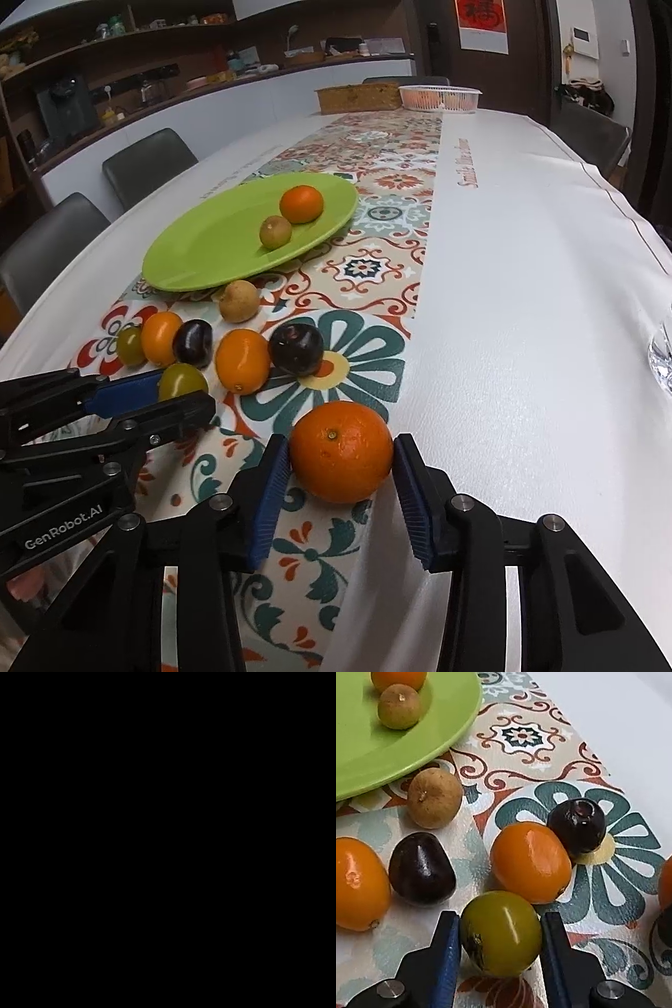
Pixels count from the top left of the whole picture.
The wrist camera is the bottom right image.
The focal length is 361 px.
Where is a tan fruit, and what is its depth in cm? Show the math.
Location: (434, 797)
Edge pixels: (427, 768), (441, 828)
Span in pixels = sqrt((441 - 427)**2 + (828 - 768)**2) = 62 px
True span ~ 2.8 cm
Depth = focal length * true span / span in pixels = 361 * 2.8 / 62 = 16.3 cm
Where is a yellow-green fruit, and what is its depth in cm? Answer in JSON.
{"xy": [502, 932], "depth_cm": 10.7}
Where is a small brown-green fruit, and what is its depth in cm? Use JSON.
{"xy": [399, 706], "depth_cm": 19.5}
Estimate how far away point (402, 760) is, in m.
0.17
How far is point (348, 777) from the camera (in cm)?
16.4
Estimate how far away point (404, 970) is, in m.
0.09
